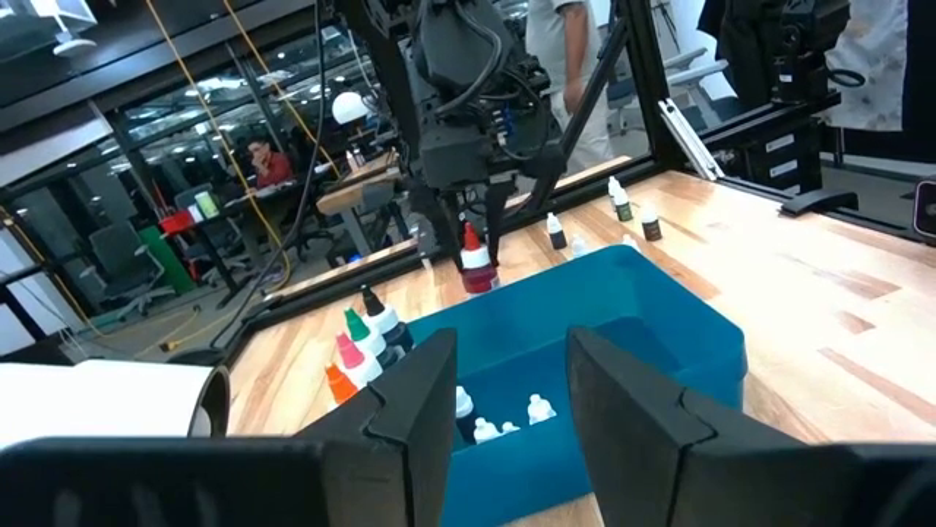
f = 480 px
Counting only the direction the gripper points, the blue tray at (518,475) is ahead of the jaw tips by 11.4 centimeters.
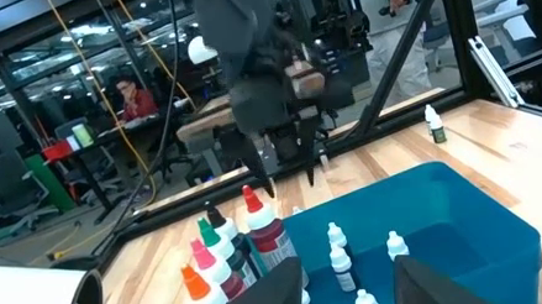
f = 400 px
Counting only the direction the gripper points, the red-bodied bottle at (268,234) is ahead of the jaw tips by 25.5 centimeters.
